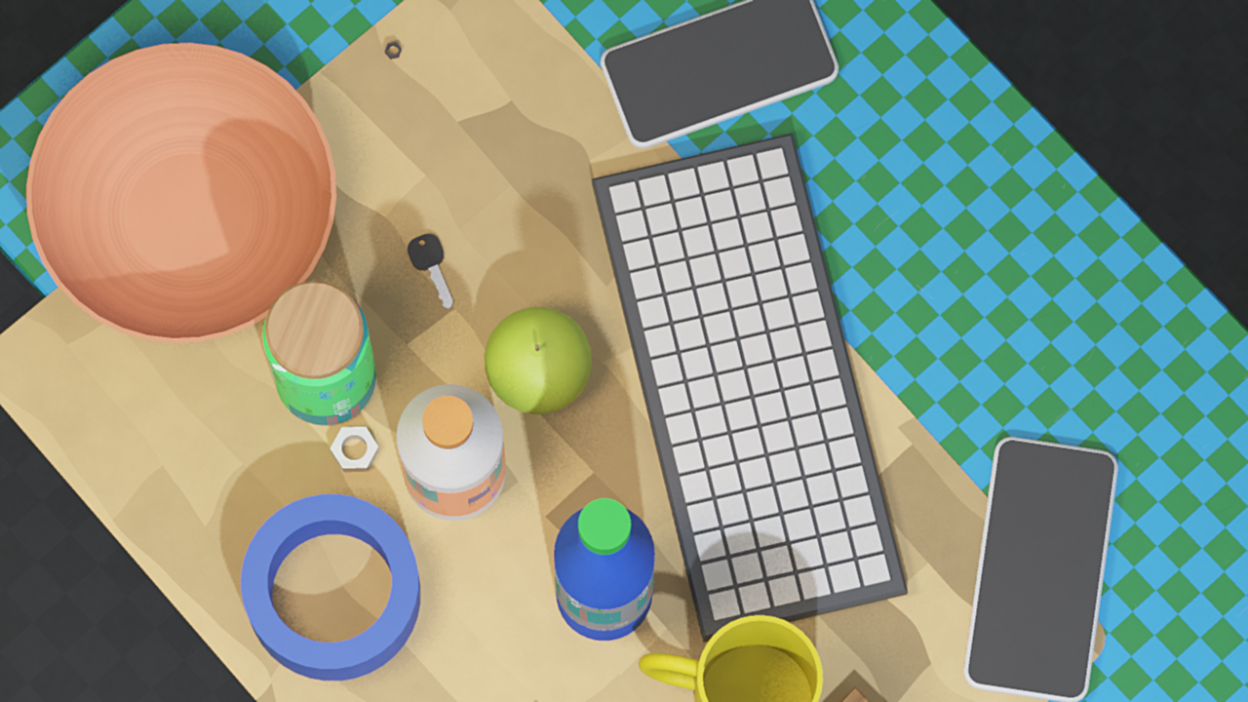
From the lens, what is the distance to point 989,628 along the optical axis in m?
3.146

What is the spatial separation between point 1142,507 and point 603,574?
0.383m

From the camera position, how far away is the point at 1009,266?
3.206 meters

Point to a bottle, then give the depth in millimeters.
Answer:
(604,570), 2985 millimeters

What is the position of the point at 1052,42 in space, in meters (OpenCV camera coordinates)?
(0.342, -0.246, 4.075)

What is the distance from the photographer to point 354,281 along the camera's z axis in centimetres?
320.1

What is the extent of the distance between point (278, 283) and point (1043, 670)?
20.90 inches

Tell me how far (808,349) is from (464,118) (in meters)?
0.265

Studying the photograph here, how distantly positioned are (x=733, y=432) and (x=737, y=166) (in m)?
0.170

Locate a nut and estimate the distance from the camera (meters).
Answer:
(349, 436), 3.168 meters

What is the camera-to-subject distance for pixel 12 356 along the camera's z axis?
319.0 centimetres

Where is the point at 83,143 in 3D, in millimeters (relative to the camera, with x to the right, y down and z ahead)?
(-338, -130, 3193)

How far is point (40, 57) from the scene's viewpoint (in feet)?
13.348

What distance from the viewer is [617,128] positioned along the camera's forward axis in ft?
10.577

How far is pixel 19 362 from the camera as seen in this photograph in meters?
3.189

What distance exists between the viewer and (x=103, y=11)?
407.7cm
